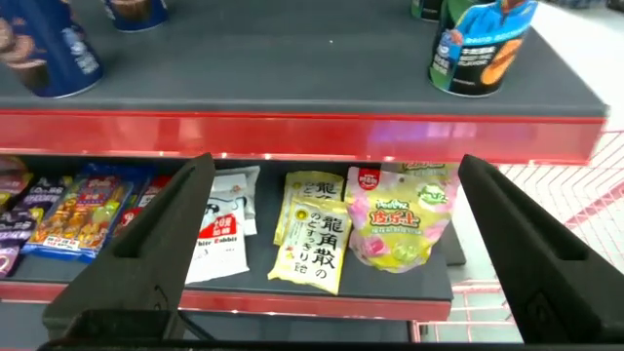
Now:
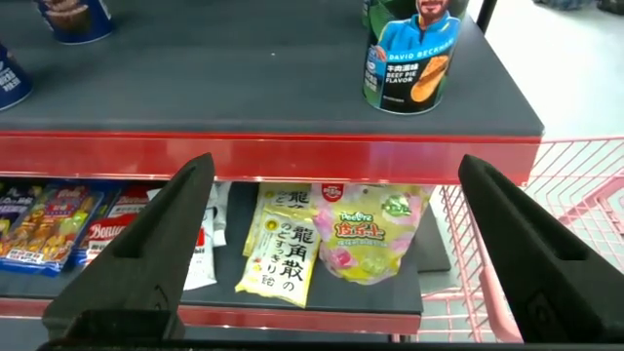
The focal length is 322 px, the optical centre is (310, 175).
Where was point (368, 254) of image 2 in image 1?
[401, 242]
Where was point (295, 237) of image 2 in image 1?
[325, 226]
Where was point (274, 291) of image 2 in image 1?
[307, 278]
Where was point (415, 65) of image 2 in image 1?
[491, 48]
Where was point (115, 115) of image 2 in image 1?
[192, 96]
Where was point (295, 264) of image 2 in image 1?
[327, 252]
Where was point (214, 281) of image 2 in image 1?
[247, 268]
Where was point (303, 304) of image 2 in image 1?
[336, 291]
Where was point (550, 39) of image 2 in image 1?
[559, 37]
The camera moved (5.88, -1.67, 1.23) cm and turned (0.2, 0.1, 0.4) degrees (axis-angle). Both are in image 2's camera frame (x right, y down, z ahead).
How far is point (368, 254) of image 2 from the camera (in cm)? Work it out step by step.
Match in image 1: (401, 242)
Lens distortion: small
Corrected for the turn = (401, 242) rotated by (-0.2, -0.1, -0.4) degrees = (401, 243)
Shift in x = 401 - 368 = 33 px
Pixels from centre = 401 - 310 = 91 px
Depth = (focal length * move right - pixels from centre * move ahead) / shift = (322 * 5.88 - 91 * 1.23) / 33 = (1893.36 - 111.93) / 33 = 1781.43 / 33 = 54.0 cm
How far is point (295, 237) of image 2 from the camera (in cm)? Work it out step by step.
Match in image 1: (325, 226)
Lens distortion: small
Corrected for the turn = (325, 226) rotated by (-0.2, -0.1, -0.4) degrees = (325, 227)
Shift in x = 325 - 295 = 30 px
Pixels from centre = 325 - 310 = 15 px
Depth = (focal length * move right - pixels from centre * move ahead) / shift = (322 * 5.88 - 15 * 1.23) / 30 = (1893.36 - 18.45) / 30 = 1874.91 / 30 = 62.5 cm
